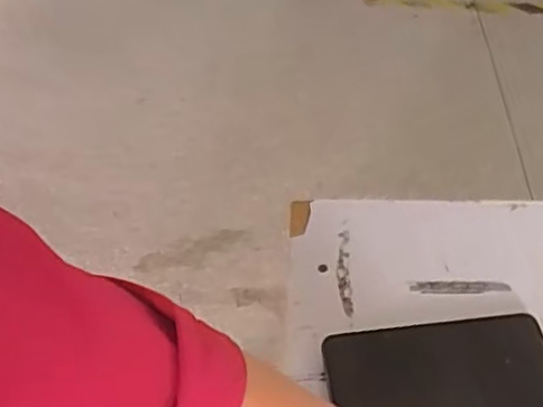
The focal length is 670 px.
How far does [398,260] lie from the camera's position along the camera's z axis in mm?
547

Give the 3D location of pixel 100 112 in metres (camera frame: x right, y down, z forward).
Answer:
(-0.421, -0.229, 1.729)

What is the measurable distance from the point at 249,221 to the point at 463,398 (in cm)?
114.7

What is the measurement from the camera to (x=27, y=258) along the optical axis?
25.6 centimetres

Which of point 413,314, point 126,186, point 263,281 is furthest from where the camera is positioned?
point 126,186

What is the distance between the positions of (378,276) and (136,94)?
4.464ft

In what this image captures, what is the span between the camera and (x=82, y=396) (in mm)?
269

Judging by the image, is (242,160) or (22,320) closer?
(22,320)

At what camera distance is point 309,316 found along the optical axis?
1.673 ft

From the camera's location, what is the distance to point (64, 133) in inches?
67.96

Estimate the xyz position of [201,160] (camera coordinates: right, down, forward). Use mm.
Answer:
(-165, -105, 1652)

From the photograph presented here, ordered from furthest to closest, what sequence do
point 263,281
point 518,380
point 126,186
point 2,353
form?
point 126,186
point 263,281
point 518,380
point 2,353

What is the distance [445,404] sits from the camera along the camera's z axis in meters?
0.453

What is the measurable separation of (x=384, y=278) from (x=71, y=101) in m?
1.380

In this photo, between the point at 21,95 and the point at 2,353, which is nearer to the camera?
the point at 2,353

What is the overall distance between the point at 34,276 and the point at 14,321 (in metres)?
0.017

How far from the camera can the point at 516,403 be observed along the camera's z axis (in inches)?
17.89

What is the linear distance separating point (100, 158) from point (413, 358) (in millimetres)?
1351

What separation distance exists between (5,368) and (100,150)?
1.498 m

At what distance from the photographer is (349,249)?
0.552m

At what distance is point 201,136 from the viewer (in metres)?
1.667

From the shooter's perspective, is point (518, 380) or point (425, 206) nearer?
point (518, 380)

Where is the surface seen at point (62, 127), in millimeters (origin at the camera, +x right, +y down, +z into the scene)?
(-515, -192, 1738)
